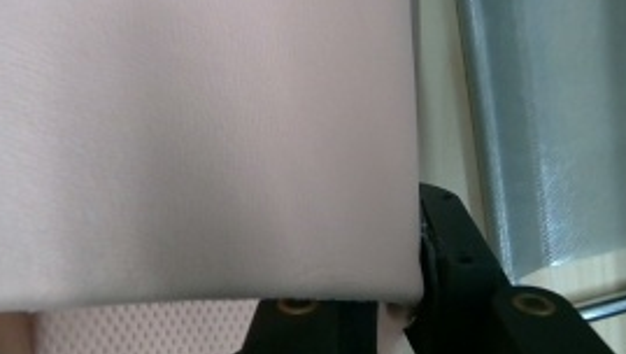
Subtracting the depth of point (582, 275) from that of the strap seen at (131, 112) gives -15.3cm.
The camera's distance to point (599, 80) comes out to 20.9cm.
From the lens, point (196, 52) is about 7.1cm away.
